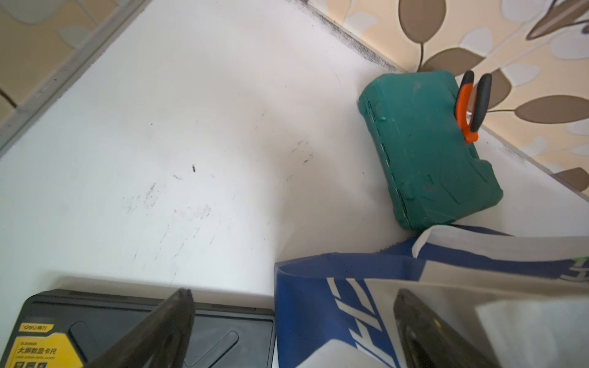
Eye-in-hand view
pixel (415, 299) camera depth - 84 millimetres
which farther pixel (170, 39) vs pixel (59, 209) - pixel (170, 39)
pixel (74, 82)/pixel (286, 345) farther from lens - pixel (74, 82)
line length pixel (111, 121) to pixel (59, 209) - 113 millimetres
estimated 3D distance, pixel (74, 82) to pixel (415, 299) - 419 millimetres
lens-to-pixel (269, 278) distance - 276 millimetres
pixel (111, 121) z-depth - 267 millimetres
